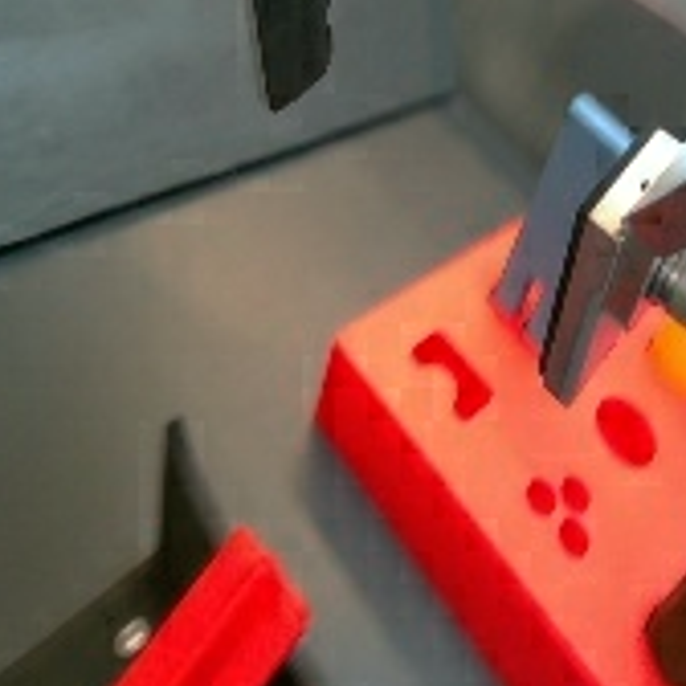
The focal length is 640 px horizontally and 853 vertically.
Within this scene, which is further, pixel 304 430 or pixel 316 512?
pixel 304 430

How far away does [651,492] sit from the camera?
0.321 meters

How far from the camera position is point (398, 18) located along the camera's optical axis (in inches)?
21.90

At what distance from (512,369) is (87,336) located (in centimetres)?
22.9

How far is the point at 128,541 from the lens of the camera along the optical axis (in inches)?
11.62

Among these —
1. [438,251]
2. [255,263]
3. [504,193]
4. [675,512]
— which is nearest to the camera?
[675,512]

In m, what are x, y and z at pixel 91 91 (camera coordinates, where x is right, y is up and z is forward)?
(-0.150, 0.114, 0.390)

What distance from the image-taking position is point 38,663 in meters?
0.254

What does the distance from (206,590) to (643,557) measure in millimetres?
207

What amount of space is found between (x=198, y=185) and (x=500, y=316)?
214 millimetres

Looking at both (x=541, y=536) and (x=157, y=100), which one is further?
(x=157, y=100)

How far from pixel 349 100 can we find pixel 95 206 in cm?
21.8

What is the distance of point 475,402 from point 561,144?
110 mm

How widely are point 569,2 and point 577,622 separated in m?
0.411

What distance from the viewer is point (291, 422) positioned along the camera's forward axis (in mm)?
352

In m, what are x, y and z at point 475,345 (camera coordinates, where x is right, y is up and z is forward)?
(0.073, -0.001, 0.348)

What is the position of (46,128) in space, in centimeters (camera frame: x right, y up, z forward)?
(-16.9, 9.2, 37.4)

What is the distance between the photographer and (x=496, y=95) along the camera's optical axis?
578 mm

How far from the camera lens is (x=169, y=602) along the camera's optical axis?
278mm

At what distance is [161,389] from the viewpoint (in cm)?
34.3

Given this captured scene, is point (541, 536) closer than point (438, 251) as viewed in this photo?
Yes

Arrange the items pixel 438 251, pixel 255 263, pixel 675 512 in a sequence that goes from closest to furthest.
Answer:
1. pixel 675 512
2. pixel 255 263
3. pixel 438 251

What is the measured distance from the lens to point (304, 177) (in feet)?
1.556
